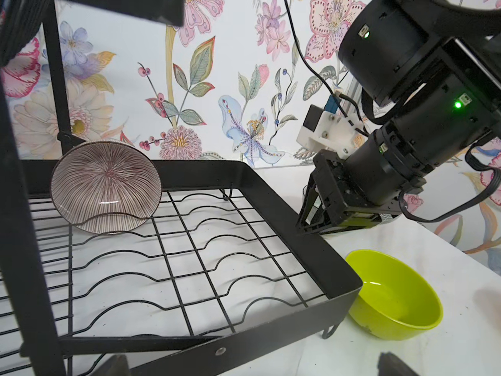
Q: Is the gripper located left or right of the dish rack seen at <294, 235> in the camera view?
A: Left
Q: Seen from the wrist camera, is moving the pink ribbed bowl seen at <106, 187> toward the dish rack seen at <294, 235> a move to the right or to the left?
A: Right
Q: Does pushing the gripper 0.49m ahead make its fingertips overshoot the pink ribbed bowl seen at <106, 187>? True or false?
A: True
